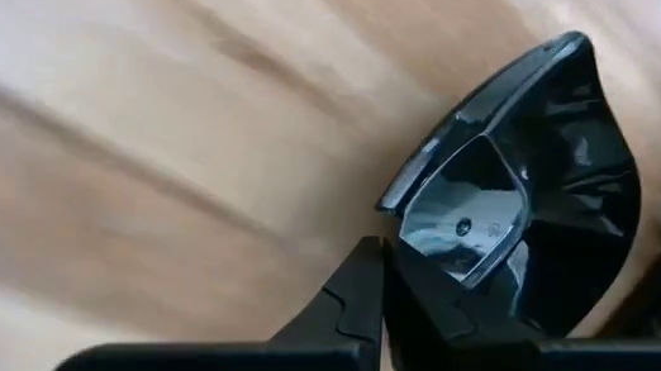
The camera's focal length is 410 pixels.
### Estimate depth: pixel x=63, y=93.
about 9.0 cm

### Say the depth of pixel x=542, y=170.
about 11.0 cm

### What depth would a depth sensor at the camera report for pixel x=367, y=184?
about 11.5 cm

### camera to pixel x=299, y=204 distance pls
about 11.2 cm

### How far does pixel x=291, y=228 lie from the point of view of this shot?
about 11.3 cm

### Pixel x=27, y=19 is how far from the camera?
about 8.4 cm

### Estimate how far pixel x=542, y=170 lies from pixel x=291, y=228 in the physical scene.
about 7.1 cm

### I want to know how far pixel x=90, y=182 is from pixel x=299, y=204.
about 5.0 cm

